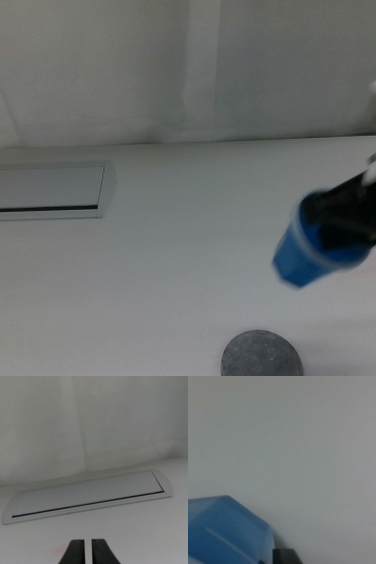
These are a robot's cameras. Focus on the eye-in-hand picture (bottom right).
Prompt: Find the depth of pixel (191, 441). I need it in inches. A rough figure will do. Just the number.
Response: 10

Prompt: What's the distance to pixel (372, 535) from the camera position (inches)? A rough figure will do. Just the number.
Response: 9

Prompt: Where along the depth axis is pixel (295, 419), counting from the camera (inches)? A rough figure will do. Just the number.
Response: 10

